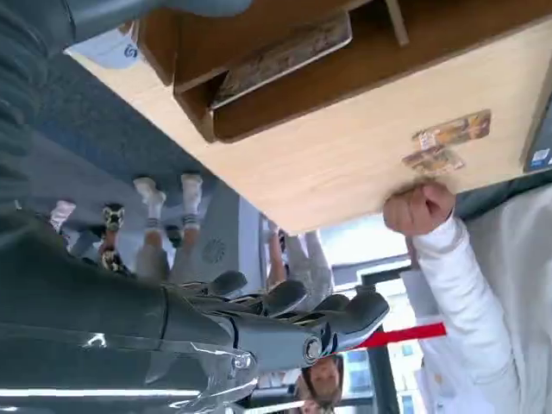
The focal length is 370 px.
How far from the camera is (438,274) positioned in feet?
2.254

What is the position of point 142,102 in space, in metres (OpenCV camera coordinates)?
(-0.125, -0.098, 0.352)

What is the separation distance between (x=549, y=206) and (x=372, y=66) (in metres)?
0.857

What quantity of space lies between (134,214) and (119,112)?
0.920 m

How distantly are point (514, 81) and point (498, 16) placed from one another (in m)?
0.264

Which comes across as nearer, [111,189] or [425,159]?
[425,159]

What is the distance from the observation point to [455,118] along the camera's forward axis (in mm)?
414

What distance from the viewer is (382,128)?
41.7 centimetres

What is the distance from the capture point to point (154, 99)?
350 mm

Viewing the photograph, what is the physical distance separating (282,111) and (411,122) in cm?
28.2

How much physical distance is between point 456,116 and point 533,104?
0.272 ft

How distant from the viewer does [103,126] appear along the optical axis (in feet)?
5.003

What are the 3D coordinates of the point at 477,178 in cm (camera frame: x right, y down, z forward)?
(30.3, -4.2, 55.1)

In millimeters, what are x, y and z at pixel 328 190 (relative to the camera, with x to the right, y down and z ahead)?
(76, -24, 543)

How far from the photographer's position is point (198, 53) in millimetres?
179

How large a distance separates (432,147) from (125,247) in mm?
2426

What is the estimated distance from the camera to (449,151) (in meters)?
0.474

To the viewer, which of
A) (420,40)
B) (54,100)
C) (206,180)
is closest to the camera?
(420,40)

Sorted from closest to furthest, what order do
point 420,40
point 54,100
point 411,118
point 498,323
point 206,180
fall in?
point 420,40 → point 411,118 → point 498,323 → point 54,100 → point 206,180

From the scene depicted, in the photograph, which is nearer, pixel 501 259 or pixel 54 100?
pixel 501 259

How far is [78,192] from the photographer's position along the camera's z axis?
6.465 ft

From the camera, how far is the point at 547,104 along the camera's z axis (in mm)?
393

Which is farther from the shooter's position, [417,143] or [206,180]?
[206,180]
